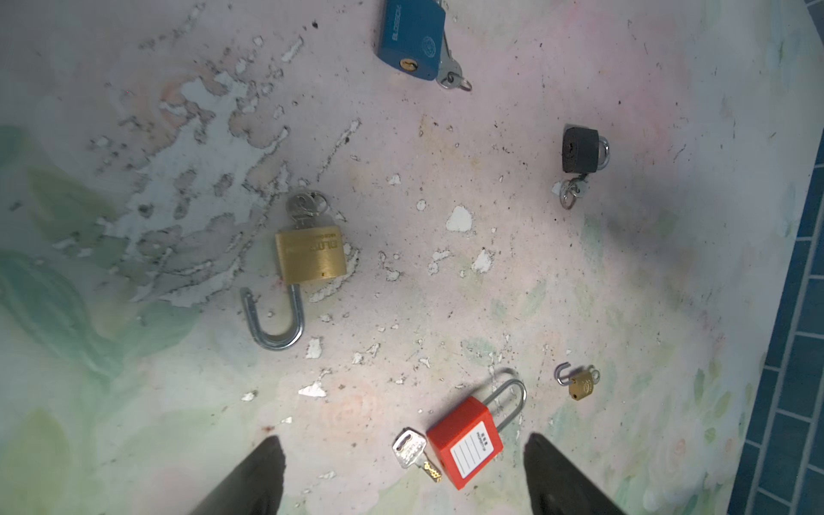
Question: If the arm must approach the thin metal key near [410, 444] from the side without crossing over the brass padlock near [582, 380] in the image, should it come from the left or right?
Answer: left

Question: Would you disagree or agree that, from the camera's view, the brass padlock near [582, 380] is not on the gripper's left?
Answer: agree

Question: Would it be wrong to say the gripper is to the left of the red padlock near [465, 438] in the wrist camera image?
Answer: no

